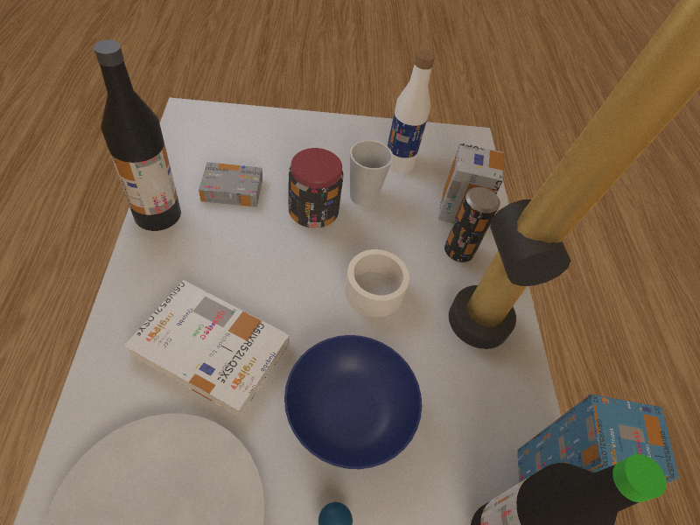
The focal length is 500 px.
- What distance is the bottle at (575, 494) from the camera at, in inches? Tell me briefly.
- 16.5 inches.
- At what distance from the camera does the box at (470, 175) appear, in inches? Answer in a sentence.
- The depth is 31.7 inches.
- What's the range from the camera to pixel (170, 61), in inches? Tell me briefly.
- Roughly 101.7 inches.
